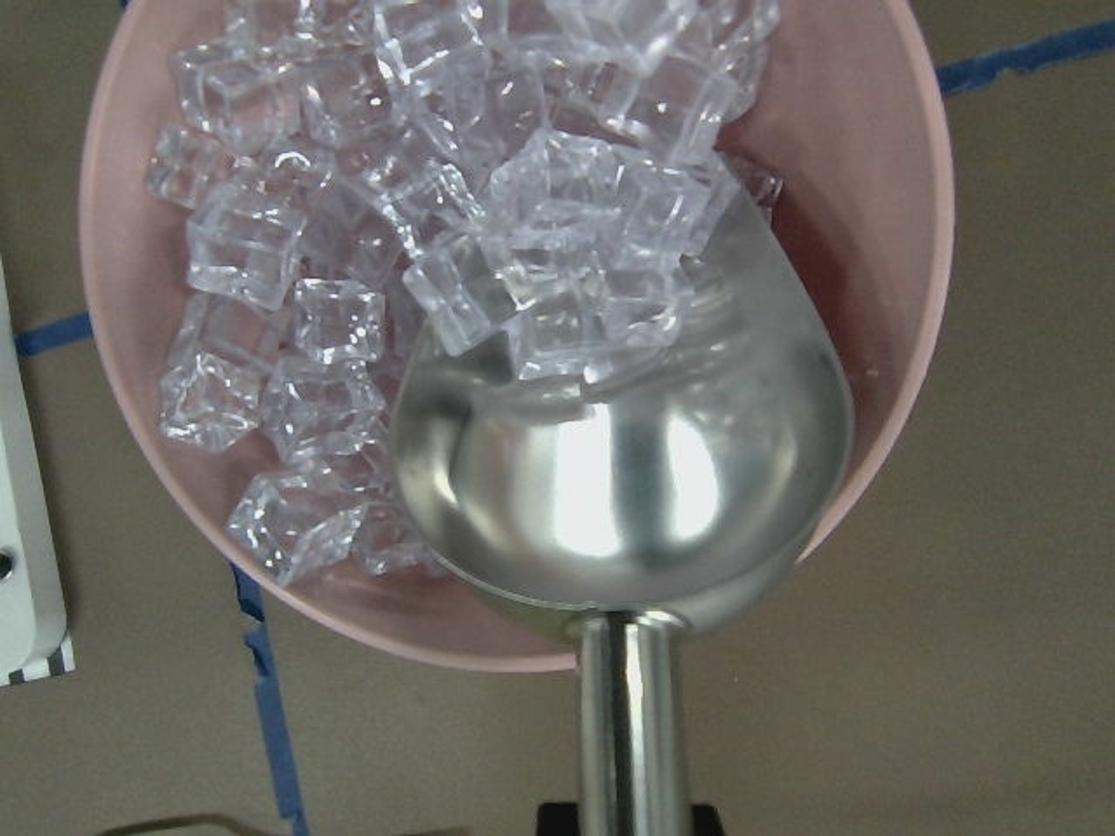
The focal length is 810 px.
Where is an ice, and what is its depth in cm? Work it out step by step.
Location: (338, 314)
Opposite edges: (339, 281), (339, 361)
Span in the image = 361 - 281 = 80 px
Actual span ~ 2.2 cm
Depth = focal length * actual span / span in the image = 810 * 2.2 / 80 = 22.3 cm
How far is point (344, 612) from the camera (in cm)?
20.5
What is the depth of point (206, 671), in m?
0.31
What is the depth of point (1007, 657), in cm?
25.0
